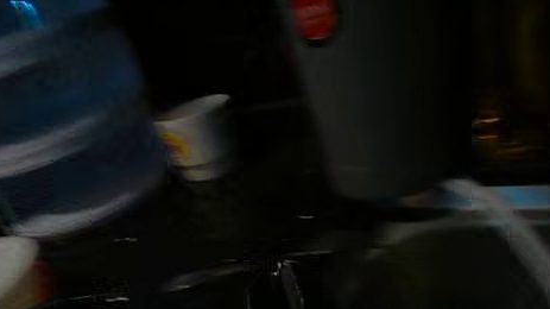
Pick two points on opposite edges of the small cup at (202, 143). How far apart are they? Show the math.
True size ≈ 10.1 cm
Edges: (189, 101), (214, 178)
Apparent size = √((214 - 189)² + (178 - 101)²) = 81 px
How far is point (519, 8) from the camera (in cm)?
32.1
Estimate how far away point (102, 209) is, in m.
0.55
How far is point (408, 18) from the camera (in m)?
0.32
